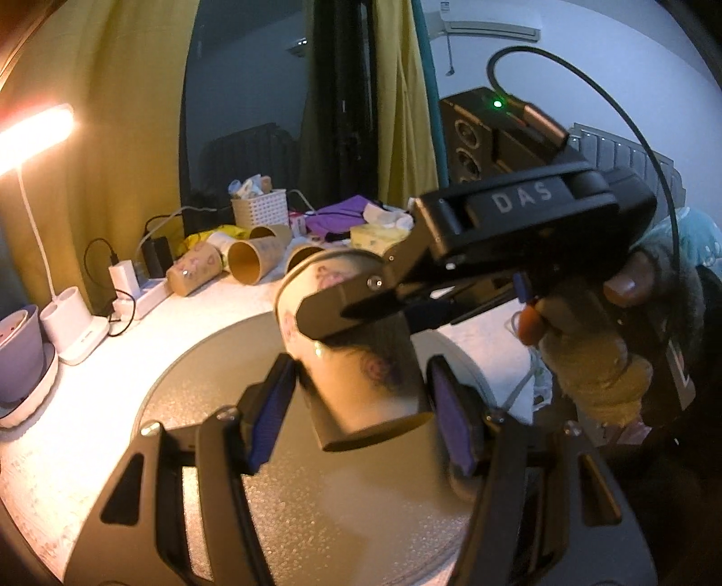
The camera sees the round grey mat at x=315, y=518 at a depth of 0.121 m.
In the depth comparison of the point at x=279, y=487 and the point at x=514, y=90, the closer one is the point at x=279, y=487.
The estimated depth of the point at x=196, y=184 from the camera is 0.573 m.
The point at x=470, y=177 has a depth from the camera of 0.152 m.
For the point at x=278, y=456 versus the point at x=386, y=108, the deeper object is the point at x=386, y=108.
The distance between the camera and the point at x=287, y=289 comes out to 0.131 m.
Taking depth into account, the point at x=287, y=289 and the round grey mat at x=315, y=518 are 0.134 m apart.
